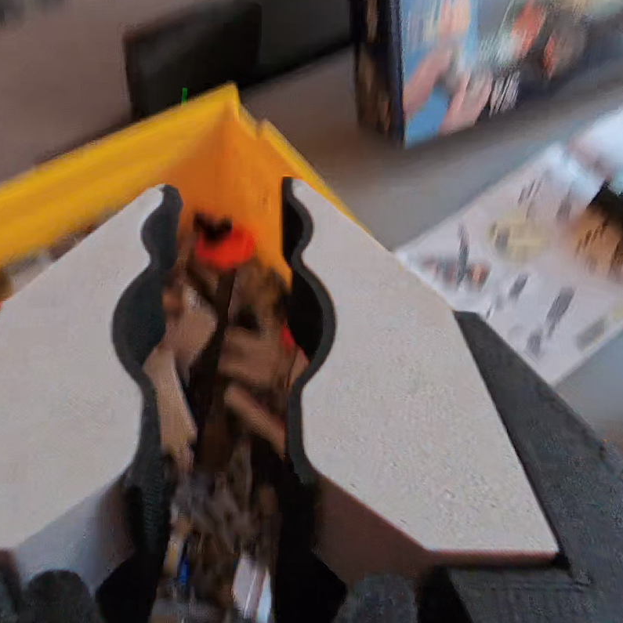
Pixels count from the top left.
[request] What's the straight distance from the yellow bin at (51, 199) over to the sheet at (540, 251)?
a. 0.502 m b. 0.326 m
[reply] b
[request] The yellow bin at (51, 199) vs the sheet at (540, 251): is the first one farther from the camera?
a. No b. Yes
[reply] a
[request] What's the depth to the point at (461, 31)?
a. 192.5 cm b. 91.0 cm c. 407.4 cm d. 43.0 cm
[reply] d
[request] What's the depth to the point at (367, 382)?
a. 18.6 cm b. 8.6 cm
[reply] b
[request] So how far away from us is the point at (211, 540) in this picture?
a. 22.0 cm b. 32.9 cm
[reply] b
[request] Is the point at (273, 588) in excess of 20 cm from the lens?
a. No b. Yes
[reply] b
